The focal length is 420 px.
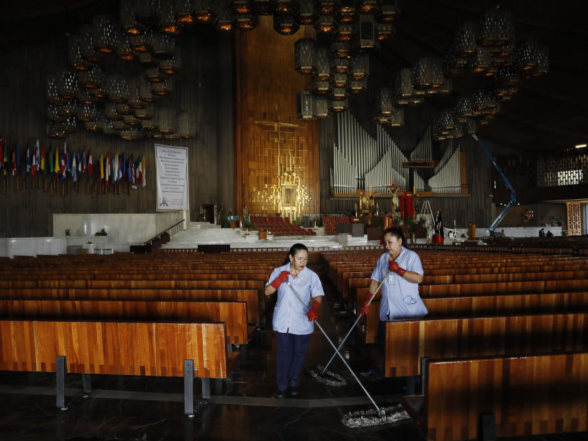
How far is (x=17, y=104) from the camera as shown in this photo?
14927 millimetres

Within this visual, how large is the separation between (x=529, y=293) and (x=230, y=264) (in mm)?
4090

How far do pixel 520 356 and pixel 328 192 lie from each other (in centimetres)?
1973

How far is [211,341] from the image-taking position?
99.9 inches

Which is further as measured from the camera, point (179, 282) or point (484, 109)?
point (484, 109)

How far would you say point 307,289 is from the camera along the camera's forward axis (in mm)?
3042

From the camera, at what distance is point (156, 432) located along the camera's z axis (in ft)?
7.75

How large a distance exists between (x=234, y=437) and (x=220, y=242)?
14025 mm

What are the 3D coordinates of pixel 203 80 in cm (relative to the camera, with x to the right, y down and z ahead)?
(-438, -679, 2033)

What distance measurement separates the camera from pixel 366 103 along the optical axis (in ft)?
74.4

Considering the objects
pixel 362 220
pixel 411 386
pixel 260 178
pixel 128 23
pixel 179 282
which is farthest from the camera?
pixel 260 178

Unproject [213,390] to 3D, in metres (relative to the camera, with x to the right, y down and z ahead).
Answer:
(-0.59, 1.24, 3.07)

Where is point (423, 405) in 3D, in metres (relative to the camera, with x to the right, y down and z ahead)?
(0.55, 0.78, 1.78)

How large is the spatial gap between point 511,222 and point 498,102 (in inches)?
400

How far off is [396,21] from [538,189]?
11.2 metres

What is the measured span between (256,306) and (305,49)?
35.5ft

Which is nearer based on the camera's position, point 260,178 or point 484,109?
point 484,109

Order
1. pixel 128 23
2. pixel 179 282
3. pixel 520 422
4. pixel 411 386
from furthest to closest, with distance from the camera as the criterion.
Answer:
1. pixel 128 23
2. pixel 179 282
3. pixel 411 386
4. pixel 520 422

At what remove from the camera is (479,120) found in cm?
1685

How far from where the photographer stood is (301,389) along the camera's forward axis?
9.90 feet

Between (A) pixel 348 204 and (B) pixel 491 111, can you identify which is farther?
(A) pixel 348 204

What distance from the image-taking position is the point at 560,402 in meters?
1.80

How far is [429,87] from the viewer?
1307 centimetres
